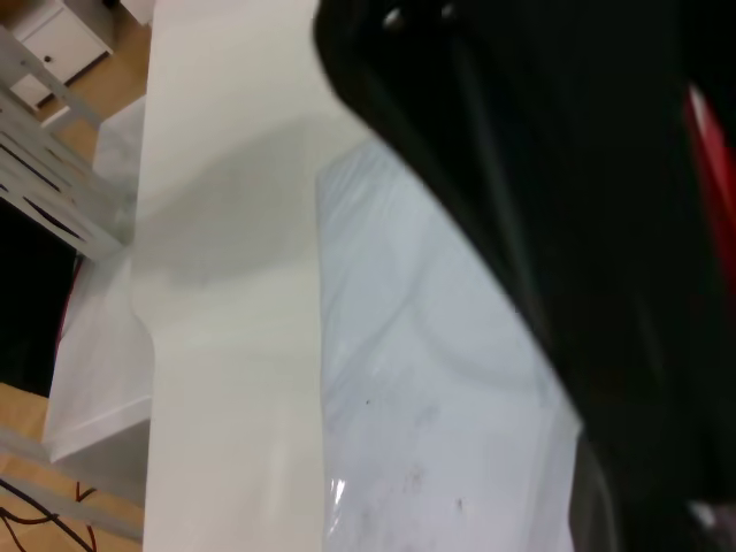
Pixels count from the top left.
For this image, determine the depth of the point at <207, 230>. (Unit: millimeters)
About 431mm from the camera.
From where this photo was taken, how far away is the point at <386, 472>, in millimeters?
About 281mm from the camera.
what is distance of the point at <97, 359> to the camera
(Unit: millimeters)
Approximately 952mm.
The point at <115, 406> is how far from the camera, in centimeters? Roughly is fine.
That's 88cm.
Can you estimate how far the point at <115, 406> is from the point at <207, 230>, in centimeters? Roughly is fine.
53cm
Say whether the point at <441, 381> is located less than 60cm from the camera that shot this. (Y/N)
Y
